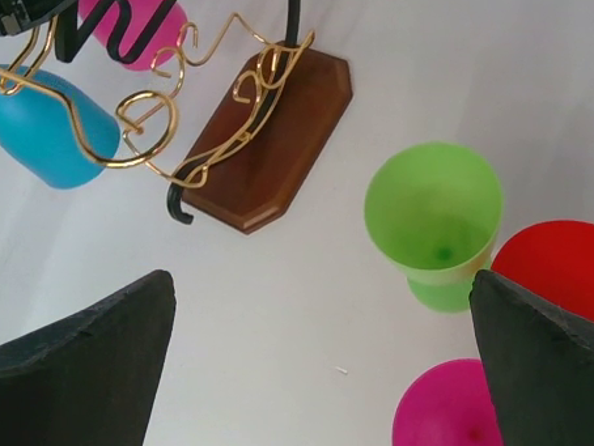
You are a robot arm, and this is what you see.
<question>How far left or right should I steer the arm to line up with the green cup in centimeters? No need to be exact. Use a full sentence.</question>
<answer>Measured sideways from the fingers, the position of the green cup is 8 cm right.</answer>
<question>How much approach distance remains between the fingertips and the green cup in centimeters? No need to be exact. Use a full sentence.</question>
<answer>The along-axis distance from the fingertips to the green cup works out to 16 cm.</answer>
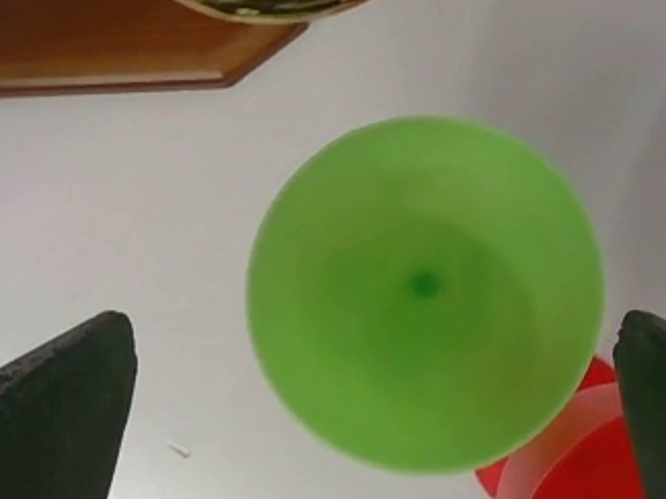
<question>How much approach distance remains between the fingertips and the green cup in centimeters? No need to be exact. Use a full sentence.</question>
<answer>The along-axis distance from the fingertips to the green cup works out to 3 cm.</answer>
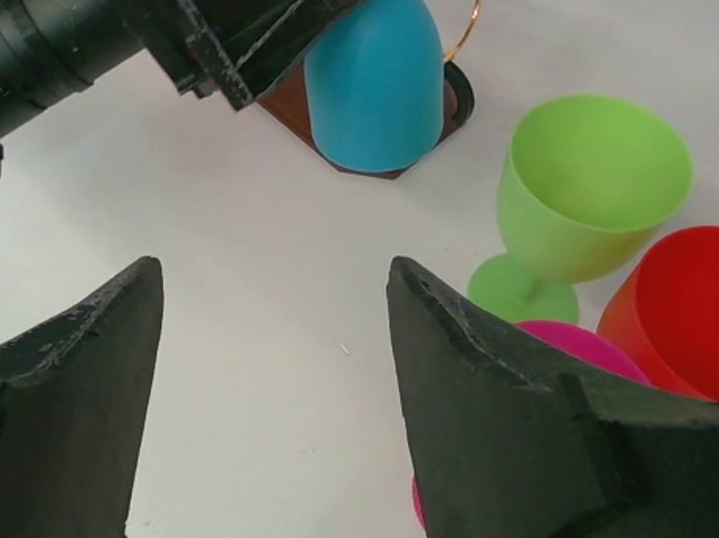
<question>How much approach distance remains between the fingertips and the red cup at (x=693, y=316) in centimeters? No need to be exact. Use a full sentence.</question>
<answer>The along-axis distance from the fingertips to the red cup at (x=693, y=316) works out to 5 cm.</answer>
